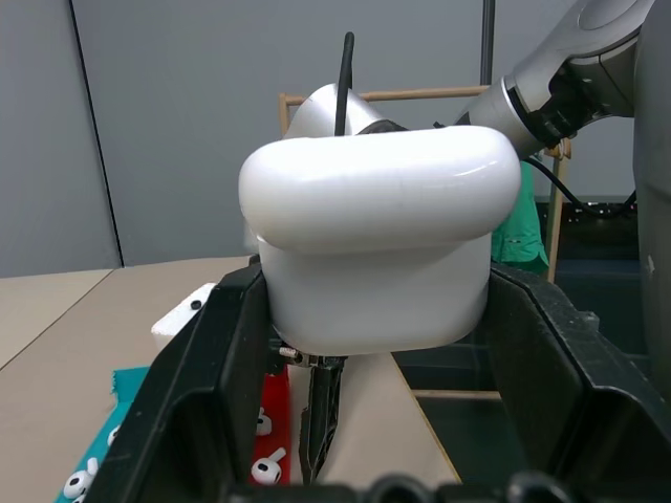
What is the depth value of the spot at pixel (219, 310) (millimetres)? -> 76 millimetres.
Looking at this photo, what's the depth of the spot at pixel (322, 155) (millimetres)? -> 73 millimetres.
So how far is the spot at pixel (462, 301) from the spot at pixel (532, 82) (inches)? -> 10.5 inches.
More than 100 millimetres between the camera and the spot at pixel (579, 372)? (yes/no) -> No.
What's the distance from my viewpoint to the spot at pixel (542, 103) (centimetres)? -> 29.0 centimetres.
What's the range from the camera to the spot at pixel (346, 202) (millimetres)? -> 71 millimetres.
